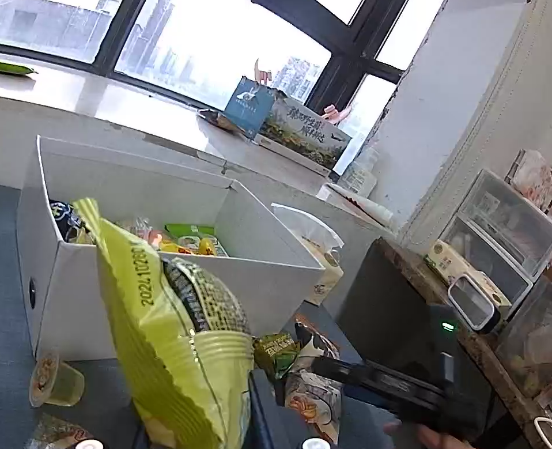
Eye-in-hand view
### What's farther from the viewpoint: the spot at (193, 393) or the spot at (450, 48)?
It would be the spot at (450, 48).

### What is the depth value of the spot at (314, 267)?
Close to 15.0 in.

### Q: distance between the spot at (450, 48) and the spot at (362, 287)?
Roughly 30.9 in in a straight line.

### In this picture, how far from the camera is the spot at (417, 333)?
Around 54.5 in.

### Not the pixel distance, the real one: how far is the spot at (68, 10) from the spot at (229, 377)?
Looks like 42.3 in.

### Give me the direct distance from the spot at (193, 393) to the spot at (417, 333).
Straight line: 59.6 in.

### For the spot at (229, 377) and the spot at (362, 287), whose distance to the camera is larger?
The spot at (362, 287) is further away.

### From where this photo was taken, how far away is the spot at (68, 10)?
It's 29.1 in away.

